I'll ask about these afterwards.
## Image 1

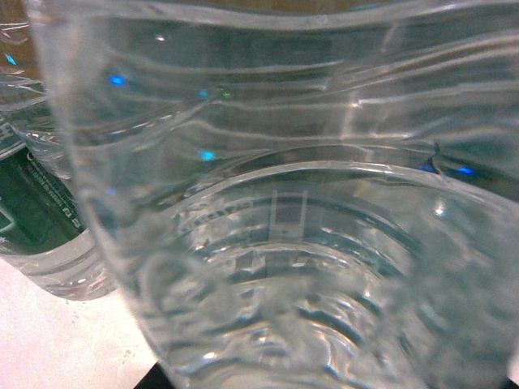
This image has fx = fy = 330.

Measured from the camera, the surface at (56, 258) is seventeen centimetres away.
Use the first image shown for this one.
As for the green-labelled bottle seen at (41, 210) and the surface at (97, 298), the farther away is the surface at (97, 298).
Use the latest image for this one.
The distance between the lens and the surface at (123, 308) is twenty centimetres.
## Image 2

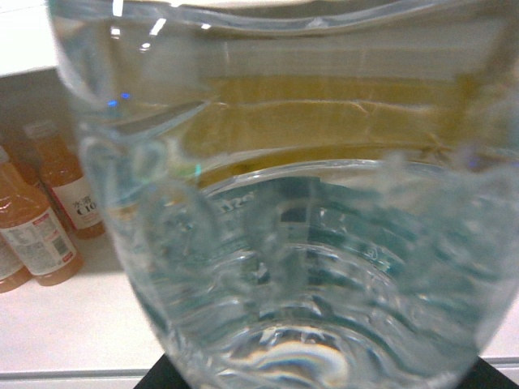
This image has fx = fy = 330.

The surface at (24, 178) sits forty-three centimetres from the camera.
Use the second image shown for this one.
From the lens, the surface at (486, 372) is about seven centimetres away.
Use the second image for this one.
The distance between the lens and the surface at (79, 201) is fifty centimetres.
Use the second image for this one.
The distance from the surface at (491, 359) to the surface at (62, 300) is forty-seven centimetres.
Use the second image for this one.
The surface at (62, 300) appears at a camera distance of forty-two centimetres.
